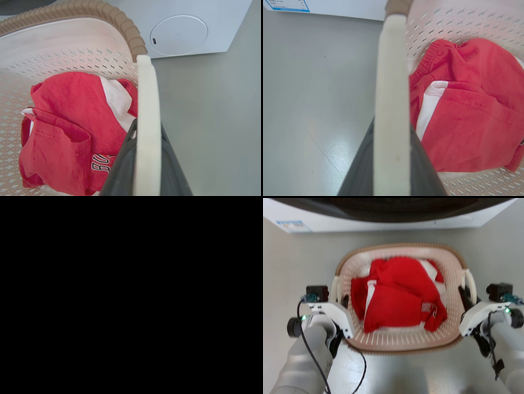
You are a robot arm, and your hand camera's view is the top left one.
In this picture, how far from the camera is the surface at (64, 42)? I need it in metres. 0.145 metres.
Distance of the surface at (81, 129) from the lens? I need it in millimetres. 178 millimetres.
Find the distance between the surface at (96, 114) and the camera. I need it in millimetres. 177 millimetres.
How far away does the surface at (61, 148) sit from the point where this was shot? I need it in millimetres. 171 millimetres.
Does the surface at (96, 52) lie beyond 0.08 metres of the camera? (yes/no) Yes.
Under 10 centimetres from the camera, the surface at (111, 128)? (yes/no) No.
